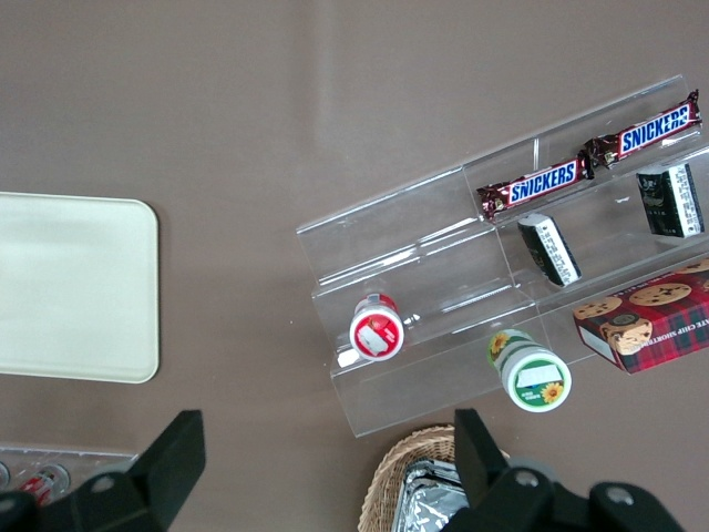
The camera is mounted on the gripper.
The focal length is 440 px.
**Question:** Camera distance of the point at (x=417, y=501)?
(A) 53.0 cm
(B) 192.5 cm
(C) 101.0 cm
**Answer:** (A) 53.0 cm

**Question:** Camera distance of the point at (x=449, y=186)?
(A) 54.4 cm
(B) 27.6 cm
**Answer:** (A) 54.4 cm

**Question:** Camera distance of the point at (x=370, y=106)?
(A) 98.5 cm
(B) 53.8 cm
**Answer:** (B) 53.8 cm

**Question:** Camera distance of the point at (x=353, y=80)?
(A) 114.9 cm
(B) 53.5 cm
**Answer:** (B) 53.5 cm

